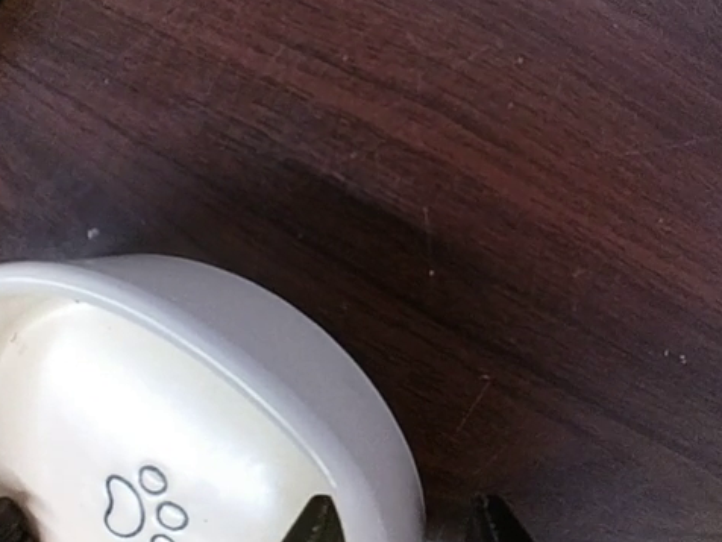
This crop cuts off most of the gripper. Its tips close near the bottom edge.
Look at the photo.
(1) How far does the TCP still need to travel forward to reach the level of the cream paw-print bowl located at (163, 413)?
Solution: About 0.011 meters along the axis.
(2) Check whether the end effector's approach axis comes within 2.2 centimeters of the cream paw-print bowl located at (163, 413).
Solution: No.
